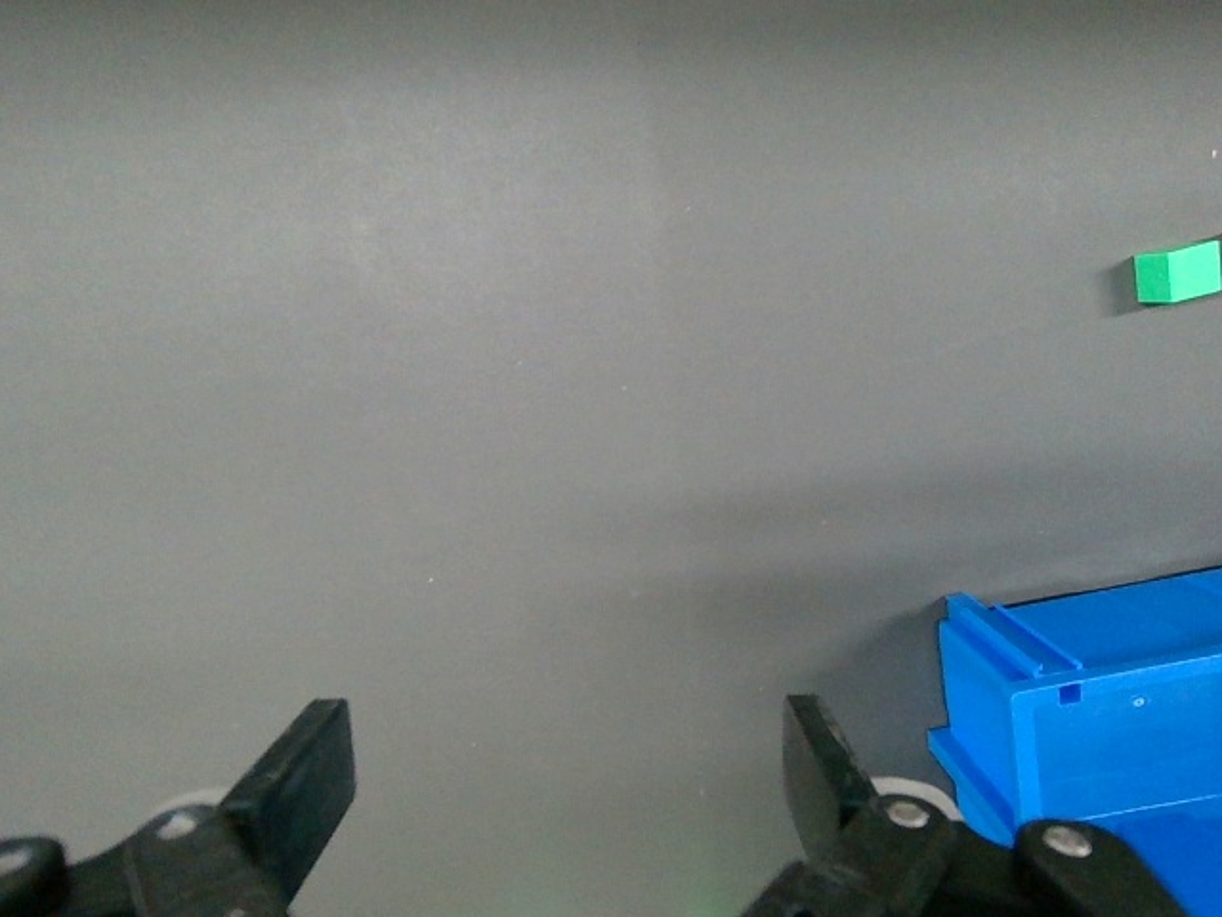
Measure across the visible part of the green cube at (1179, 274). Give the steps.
True size ~ 3.7 cm
Edges: (1174, 250), (1185, 302)
Size in the image = sqrt((1185 - 1174)**2 + (302 - 250)**2) = 53 px
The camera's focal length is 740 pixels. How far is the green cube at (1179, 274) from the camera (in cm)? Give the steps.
Depth = focal length * true size / size in the image = 740 * 3.7 / 53 = 51.7 cm
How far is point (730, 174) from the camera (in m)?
0.522
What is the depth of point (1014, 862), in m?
0.100
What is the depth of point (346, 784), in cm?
14.7
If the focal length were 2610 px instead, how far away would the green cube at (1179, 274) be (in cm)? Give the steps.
Depth = focal length * true size / size in the image = 2610 * 3.7 / 53 = 182.2 cm
